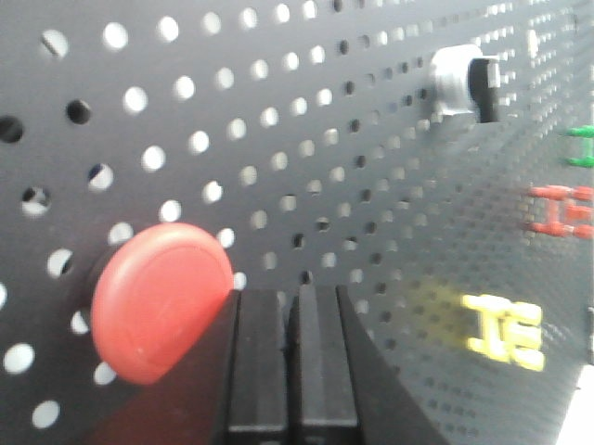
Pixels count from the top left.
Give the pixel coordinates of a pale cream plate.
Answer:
not in view
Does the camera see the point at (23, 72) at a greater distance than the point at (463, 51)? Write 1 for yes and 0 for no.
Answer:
0
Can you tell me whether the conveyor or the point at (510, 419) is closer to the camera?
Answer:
not in view
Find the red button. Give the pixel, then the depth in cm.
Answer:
(161, 301), 11.1 cm
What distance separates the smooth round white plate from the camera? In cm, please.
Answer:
no smooth round white plate in view
